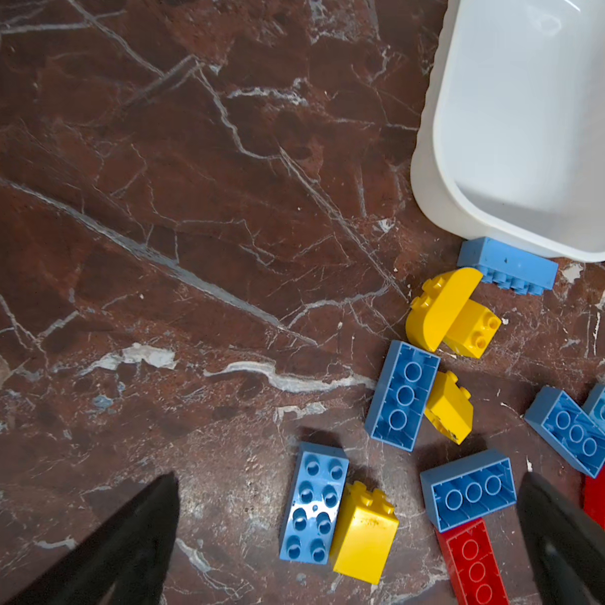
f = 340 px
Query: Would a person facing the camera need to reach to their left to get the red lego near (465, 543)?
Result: yes
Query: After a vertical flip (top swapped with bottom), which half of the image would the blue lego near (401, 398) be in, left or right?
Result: right
